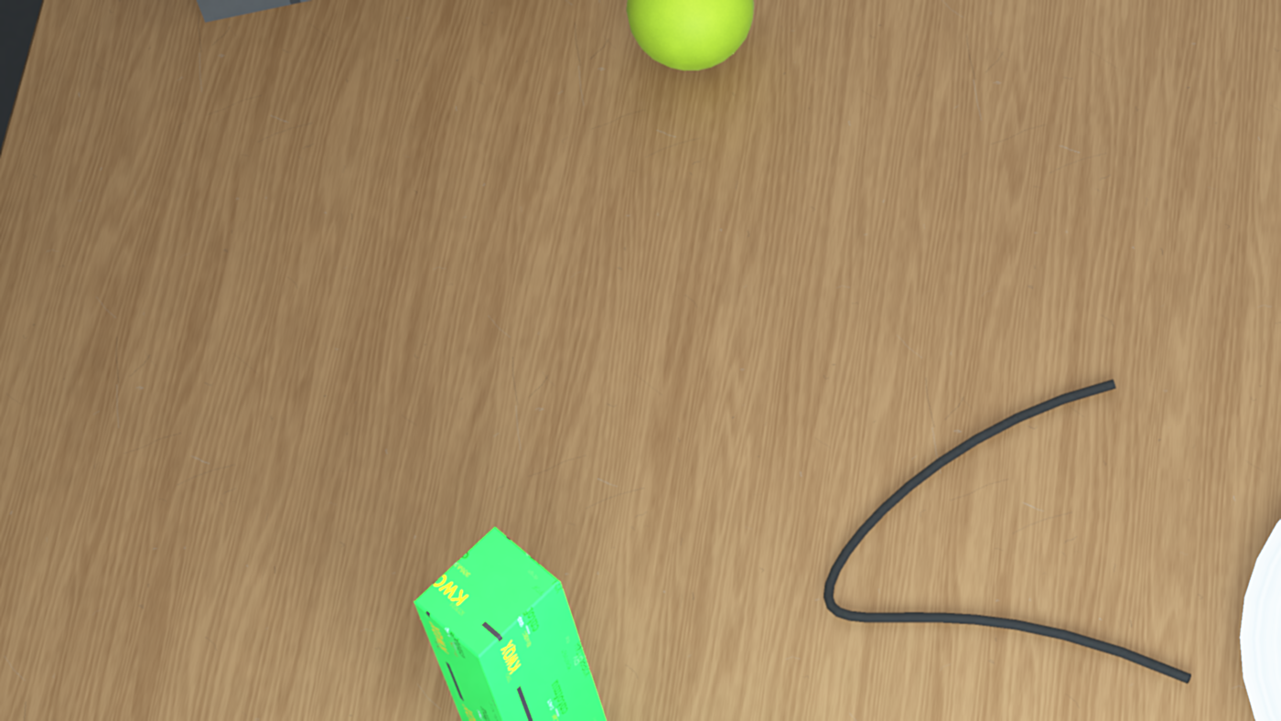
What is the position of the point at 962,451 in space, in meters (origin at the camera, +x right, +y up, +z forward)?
(0.151, -0.043, 1.733)

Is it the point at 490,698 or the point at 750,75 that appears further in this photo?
the point at 750,75

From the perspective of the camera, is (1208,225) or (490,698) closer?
(490,698)

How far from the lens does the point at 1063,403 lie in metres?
1.741

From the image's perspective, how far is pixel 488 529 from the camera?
1751mm

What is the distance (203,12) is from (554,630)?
0.526m

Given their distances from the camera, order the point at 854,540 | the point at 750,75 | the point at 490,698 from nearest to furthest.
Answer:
the point at 490,698 < the point at 854,540 < the point at 750,75

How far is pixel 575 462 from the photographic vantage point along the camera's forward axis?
1764 millimetres

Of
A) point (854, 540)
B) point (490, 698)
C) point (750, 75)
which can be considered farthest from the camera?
point (750, 75)

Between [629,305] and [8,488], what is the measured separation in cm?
31.5

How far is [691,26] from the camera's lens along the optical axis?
1831mm

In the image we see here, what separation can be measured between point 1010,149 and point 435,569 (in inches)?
13.93

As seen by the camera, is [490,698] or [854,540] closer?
[490,698]

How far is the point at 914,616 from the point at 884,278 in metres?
0.188

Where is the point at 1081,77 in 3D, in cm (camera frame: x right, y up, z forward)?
(21.9, 14.1, 184.0)

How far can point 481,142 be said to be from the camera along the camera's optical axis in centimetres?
187.1

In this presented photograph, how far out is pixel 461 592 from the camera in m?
1.517

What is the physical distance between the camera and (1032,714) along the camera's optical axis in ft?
5.451

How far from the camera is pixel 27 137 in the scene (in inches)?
75.29

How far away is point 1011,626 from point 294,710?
333 millimetres

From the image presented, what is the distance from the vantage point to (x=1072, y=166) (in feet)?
5.948

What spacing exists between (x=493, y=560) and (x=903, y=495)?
274mm

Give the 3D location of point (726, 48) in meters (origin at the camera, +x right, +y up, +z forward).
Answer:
(0.043, 0.156, 1.845)
